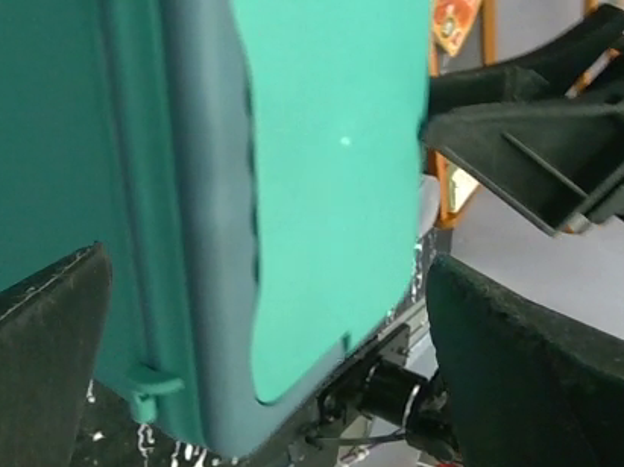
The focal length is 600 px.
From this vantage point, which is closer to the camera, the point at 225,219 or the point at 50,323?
the point at 50,323

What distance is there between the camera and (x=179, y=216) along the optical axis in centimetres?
16.8

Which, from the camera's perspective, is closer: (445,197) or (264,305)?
(264,305)

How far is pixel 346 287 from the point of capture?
246mm

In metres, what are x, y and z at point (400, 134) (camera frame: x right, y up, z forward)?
(0.037, 0.043, 0.255)

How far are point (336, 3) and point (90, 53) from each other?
0.080 metres

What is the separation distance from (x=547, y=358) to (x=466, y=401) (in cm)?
3.7

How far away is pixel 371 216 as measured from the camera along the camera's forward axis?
9.87 inches

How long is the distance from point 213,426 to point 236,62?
0.120 m

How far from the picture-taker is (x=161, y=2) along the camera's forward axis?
0.470ft

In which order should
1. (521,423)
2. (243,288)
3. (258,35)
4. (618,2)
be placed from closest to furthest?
(521,423)
(258,35)
(243,288)
(618,2)

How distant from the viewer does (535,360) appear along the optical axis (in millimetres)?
90

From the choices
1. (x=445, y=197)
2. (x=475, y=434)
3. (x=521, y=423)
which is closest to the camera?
(x=521, y=423)

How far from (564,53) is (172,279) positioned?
22.8 cm

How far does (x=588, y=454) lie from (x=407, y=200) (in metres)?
0.210

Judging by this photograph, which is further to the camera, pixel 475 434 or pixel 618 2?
pixel 618 2

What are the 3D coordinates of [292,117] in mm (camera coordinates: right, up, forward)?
(-6, 37, 185)

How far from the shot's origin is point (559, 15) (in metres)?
0.712

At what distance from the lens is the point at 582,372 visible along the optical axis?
7.9cm

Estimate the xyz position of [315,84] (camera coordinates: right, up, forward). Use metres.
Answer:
(0.001, 0.049, 0.192)

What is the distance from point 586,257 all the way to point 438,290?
29.74 inches

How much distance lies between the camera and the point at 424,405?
642mm

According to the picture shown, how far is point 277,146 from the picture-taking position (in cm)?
18.3
